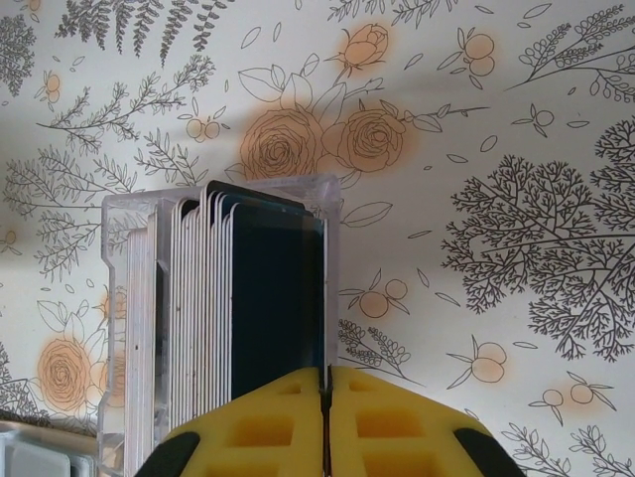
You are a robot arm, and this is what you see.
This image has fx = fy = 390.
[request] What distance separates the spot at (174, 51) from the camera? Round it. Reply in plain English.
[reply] About 19 centimeters.
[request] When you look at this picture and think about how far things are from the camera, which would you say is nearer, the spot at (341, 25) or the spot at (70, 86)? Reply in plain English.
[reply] The spot at (341, 25), by the look of it.
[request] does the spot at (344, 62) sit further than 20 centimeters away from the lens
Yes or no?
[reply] No
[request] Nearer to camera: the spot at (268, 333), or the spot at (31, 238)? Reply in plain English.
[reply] I'd say the spot at (268, 333).
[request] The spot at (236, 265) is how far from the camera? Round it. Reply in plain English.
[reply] 9 centimeters, roughly.
